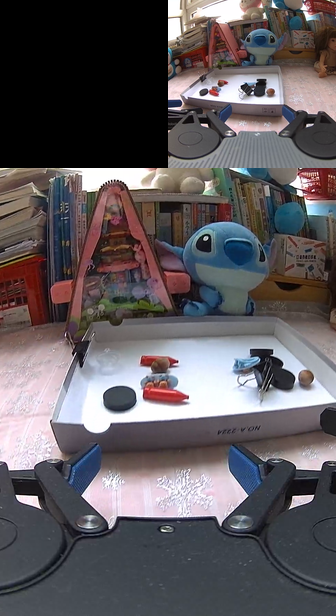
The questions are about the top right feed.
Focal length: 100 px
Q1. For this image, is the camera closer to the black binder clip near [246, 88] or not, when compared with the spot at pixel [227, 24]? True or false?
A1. True

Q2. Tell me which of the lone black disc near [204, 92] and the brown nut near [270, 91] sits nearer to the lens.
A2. The brown nut, it seems.

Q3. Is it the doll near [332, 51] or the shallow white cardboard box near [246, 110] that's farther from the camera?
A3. My answer is the doll.

